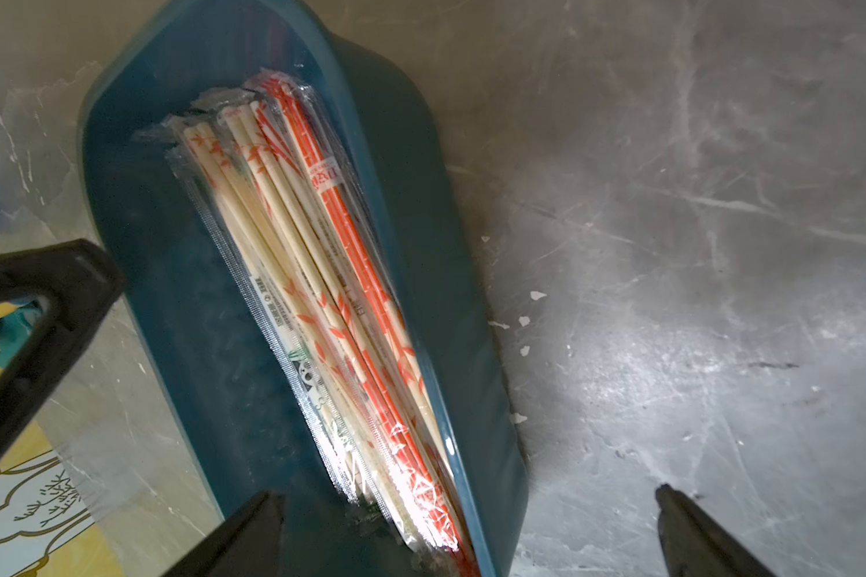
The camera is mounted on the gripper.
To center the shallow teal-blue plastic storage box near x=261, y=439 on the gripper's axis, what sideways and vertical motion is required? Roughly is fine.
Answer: The in-plane displacement from the gripper axis to the shallow teal-blue plastic storage box near x=261, y=439 amounts to 12 cm left and 9 cm down.
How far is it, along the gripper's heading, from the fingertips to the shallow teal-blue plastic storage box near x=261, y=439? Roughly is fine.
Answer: Counting only the direction the gripper points, the shallow teal-blue plastic storage box near x=261, y=439 is ahead of the jaw tips by 11 cm.
